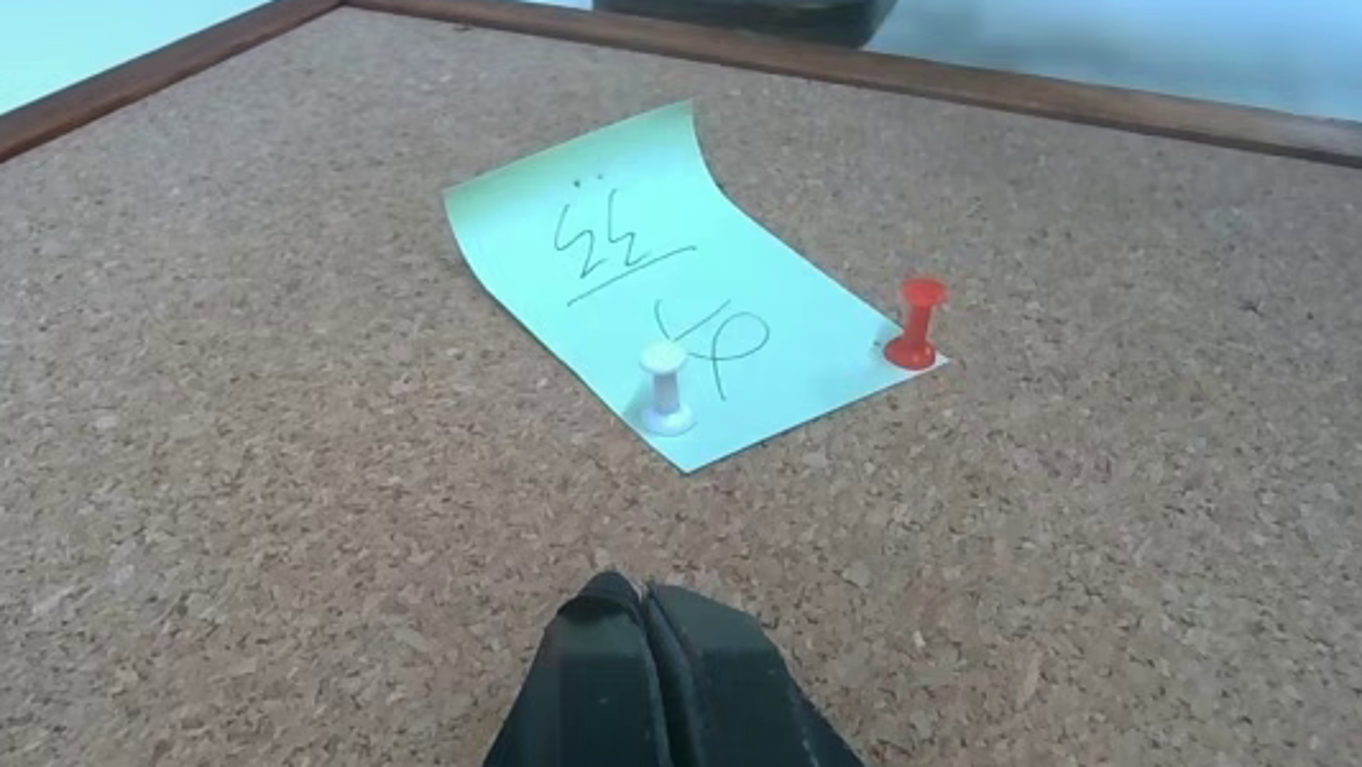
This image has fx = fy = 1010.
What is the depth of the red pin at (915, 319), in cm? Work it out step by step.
Physical span ~ 1.4 cm
Opposite edges: (908, 370), (922, 276)
Span in the image = sqrt((922 - 908)**2 + (370 - 276)**2) = 95 px
Depth = focal length * physical span / span in the image = 1010 * 1.4 / 95 = 14.9 cm
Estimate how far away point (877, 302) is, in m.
0.165
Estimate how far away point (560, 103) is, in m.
0.231
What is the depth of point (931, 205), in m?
0.188
